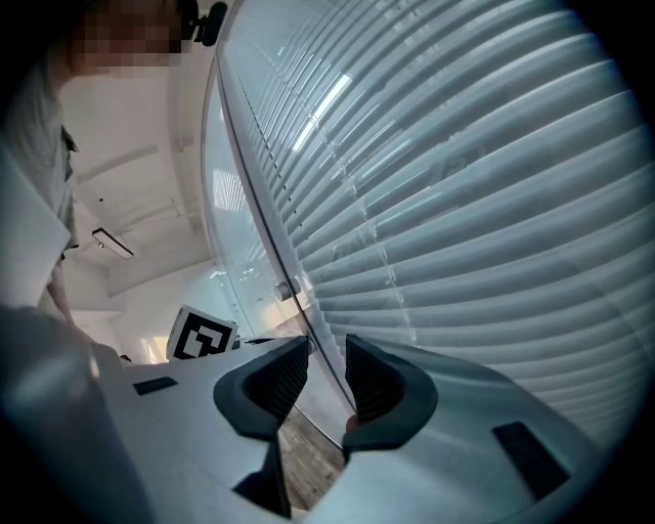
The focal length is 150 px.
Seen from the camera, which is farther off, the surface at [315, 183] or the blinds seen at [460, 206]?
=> surface at [315, 183]
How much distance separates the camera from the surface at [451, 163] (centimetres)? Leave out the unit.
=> 7.9
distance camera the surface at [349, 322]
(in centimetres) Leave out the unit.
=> 20.8
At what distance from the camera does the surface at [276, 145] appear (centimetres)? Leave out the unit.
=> 20.7
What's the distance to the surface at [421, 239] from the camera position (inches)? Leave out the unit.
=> 4.5
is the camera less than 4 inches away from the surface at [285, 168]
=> no
